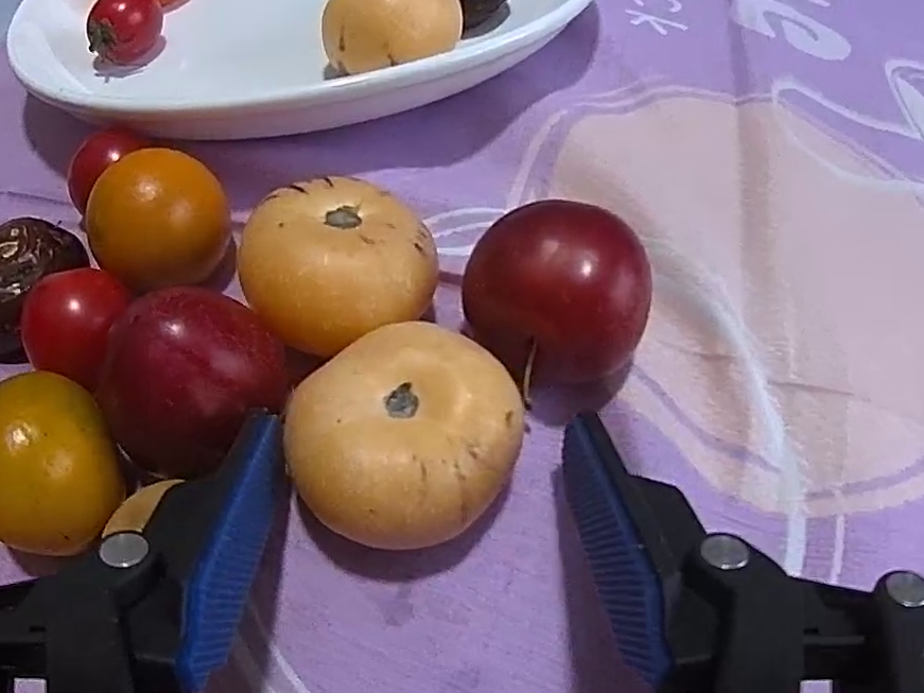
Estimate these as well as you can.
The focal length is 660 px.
To focus on the pale orange-yellow fruit at (402, 435) instead of the red tomato at (124, 23), should a photographer set the lens farther or nearer?
nearer

With a barrier placed midway between the pale orange-yellow fruit at (402, 435) and the red tomato at (124, 23), which side of it in the image, left or right, would the arm reach to grab the pale orange-yellow fruit at (402, 435)?
right

Swinging the camera to the right, is the dark plum at (196, 377) lost from view earlier or later than the middle of the current shot?
earlier

Drawing a vertical line through the red plum at (556, 291), how many of the pale orange-yellow fruit at (402, 435) and the red plum at (556, 291) lie strictly to its left in the picture: one or none?
one

Cropping steadily from the right border, which object starts losing pixels first: the red plum at (556, 291) or the red tomato at (124, 23)?
the red plum

If the pale orange-yellow fruit at (402, 435) gets picked up only if it is not closer to the camera than the red tomato at (124, 23), does the pale orange-yellow fruit at (402, 435) get picked up?
no

